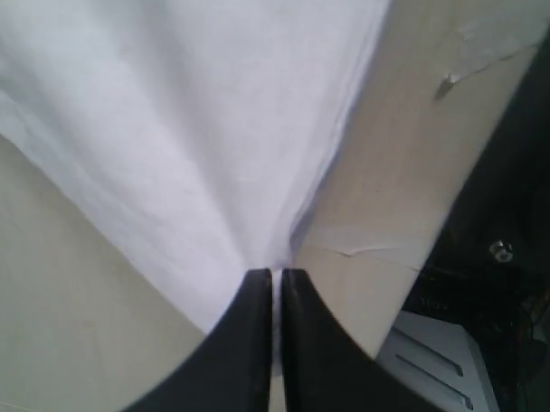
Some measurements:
[request] Estimate how far the white T-shirt at <194, 123> lies from the surface at <374, 258> in the physical scene. Report lengths in cm. Just the number.
[reply] 12.7
[request] Estimate how far the surface at <287, 22> lies from the surface at <39, 334> in the physical scene. Report lengths in cm. Just the number.
[reply] 32.1
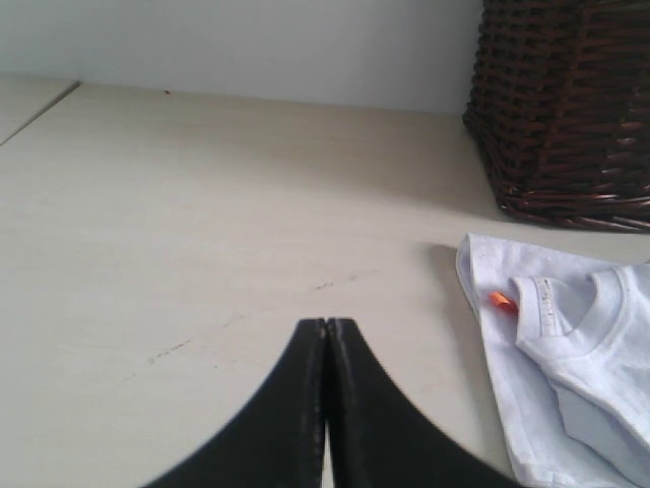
[request] Estimate how far the orange tag at <502, 302> lies from the white T-shirt at <569, 357> in the physical scene. Report lengths in cm. Just the number.
[reply] 5.4
[request] Estimate how far the surface at <638, 338> lies from the surface at <61, 228> in the physical scene. Report lengths in cm. Just the number.
[reply] 45.4
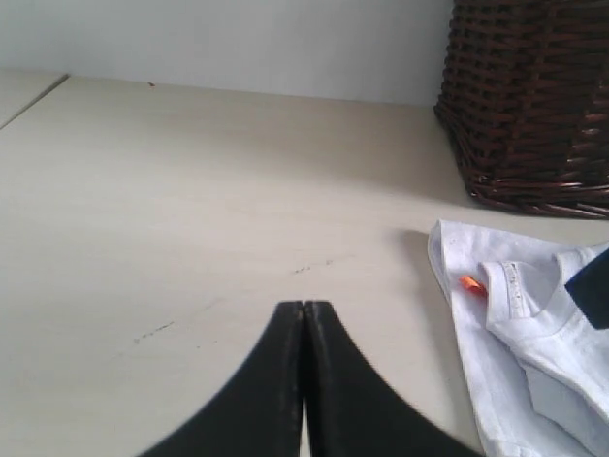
[request] Estimate how far the orange neck tag at <469, 284> lies from the shirt at <511, 357> in the physical scene. Report lengths in cm. Just the number.
[reply] 5.9
[request] Estimate how far the surface at <509, 333> lies from the surface at <379, 390> in the physical scene. Report lengths in cm. Just the number.
[reply] 29.7
